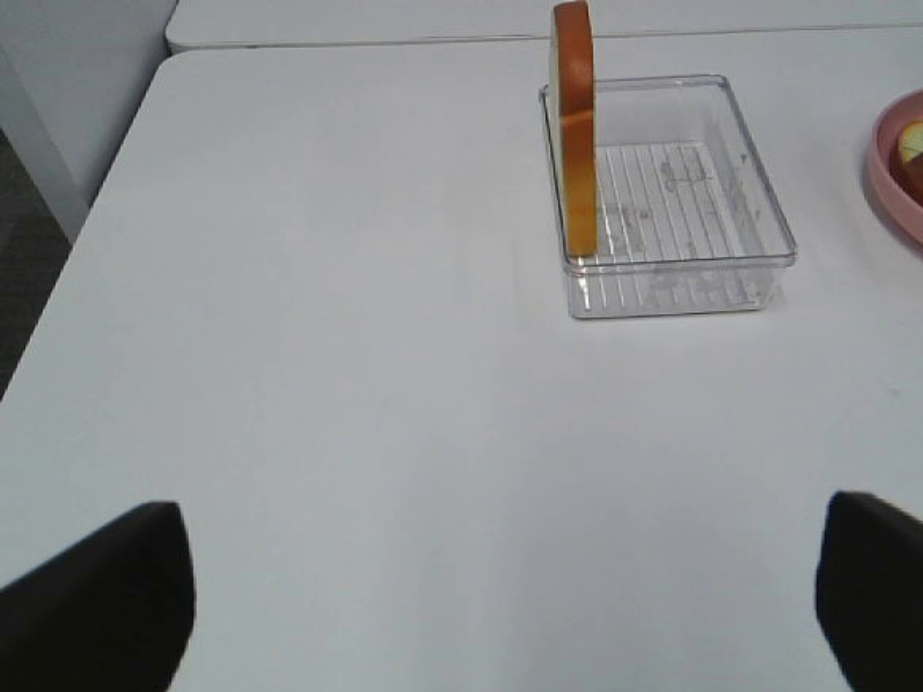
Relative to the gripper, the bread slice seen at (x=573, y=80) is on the right.
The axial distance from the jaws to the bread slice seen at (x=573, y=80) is 0.357 m.
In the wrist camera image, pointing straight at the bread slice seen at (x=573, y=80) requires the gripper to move up.
